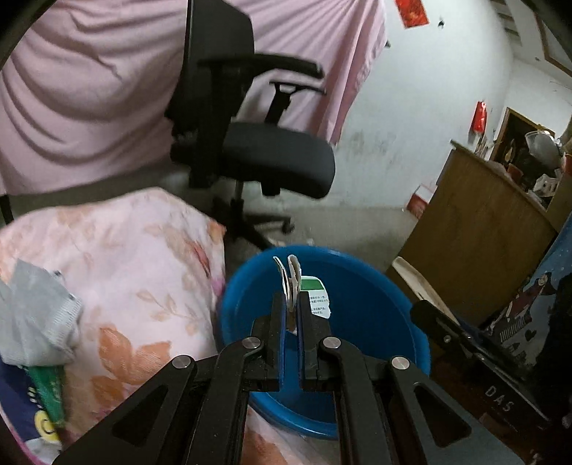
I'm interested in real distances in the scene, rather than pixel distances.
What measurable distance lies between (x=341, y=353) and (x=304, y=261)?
274 millimetres

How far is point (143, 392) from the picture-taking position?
44 millimetres

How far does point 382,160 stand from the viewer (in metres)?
1.44

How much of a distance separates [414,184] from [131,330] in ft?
7.19

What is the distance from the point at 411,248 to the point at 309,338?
698mm

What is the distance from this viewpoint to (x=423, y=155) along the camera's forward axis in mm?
1596

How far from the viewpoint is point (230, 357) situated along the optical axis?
6.6cm

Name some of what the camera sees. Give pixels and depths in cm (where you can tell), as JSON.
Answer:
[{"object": "black office chair", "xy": [257, 154], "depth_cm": 45.9}, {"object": "brown wooden cabinet", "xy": [480, 243], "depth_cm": 44.7}, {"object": "green wrapper", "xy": [49, 392]}, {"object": "folded paper leaflet", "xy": [314, 295]}, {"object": "pink floral quilt", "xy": [132, 258], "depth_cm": 16.2}, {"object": "blue plastic basin", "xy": [364, 287], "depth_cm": 34.2}]

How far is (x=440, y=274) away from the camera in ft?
1.84

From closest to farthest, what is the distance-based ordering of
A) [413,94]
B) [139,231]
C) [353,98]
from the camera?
[139,231], [353,98], [413,94]

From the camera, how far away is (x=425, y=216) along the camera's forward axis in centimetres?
60.1

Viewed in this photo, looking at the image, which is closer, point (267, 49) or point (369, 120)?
point (267, 49)

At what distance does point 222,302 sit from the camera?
22.6 centimetres

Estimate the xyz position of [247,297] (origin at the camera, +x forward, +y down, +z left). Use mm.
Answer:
(257, 77, 46)

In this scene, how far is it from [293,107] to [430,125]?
4.170 ft

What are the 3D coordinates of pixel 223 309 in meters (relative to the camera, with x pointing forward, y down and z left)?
(0.216, 0.079, 0.065)

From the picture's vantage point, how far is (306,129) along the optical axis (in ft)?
3.38

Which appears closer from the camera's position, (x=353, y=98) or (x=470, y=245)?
(x=470, y=245)
